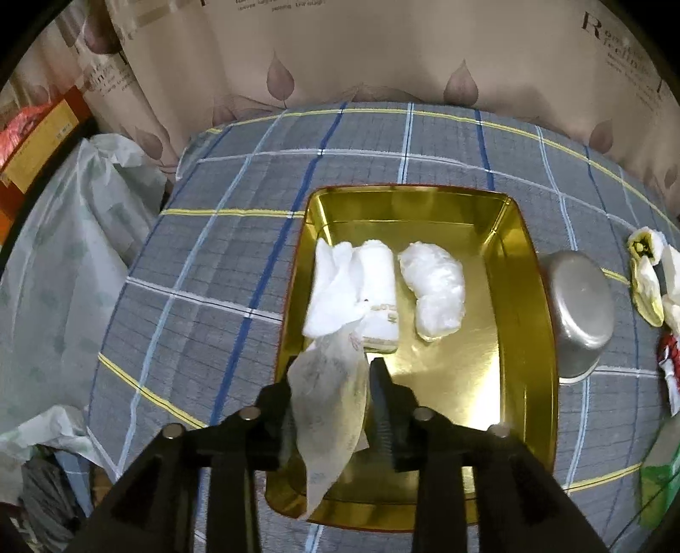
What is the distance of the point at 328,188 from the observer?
19.9 cm

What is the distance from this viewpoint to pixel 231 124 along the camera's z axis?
0.38 meters

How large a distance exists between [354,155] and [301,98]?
19.4 cm

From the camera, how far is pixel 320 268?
180mm

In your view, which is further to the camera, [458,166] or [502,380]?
[458,166]

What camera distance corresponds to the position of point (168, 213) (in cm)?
30.0

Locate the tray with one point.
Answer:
(527, 323)

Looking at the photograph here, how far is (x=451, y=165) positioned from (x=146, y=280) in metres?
0.38

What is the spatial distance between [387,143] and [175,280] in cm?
29.6

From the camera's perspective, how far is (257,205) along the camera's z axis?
0.27 meters

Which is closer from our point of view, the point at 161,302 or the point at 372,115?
the point at 161,302

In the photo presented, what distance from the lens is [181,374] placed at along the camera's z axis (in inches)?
7.83

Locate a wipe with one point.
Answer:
(330, 409)

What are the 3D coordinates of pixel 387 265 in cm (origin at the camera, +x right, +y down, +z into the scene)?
(3.8, -2.0, 18.6)

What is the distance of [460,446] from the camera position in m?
0.06

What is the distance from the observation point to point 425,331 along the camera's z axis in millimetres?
162

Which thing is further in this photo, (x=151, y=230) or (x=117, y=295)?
(x=117, y=295)

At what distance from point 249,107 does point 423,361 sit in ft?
1.62

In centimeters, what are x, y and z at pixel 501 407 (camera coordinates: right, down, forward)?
(12.3, 8.5, 15.2)
